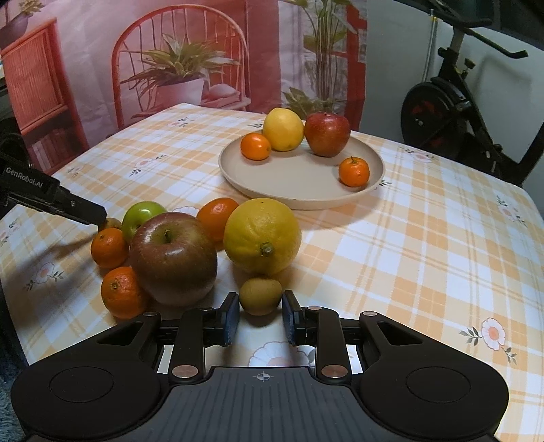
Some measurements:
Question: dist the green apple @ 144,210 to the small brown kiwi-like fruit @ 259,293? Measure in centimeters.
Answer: roughly 12 centimeters

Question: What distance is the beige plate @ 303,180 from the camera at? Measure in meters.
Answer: Looks like 0.28 meters.

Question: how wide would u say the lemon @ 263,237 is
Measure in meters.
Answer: Best guess: 0.04 meters.

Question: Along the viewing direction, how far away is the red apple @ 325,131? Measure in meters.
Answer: Approximately 0.28 meters.

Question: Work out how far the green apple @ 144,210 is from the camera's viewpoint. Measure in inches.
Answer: Roughly 8 inches.

